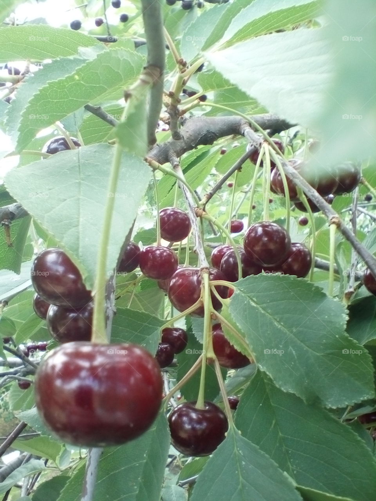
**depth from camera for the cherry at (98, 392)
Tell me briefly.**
0.101 meters or so.

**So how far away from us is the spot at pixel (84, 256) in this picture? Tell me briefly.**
Roughly 0.104 meters from the viewpoint.

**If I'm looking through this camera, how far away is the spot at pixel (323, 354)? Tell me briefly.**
It's 0.138 meters away.

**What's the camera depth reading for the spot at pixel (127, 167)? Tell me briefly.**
About 0.122 meters from the camera.

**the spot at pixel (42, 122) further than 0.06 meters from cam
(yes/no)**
yes

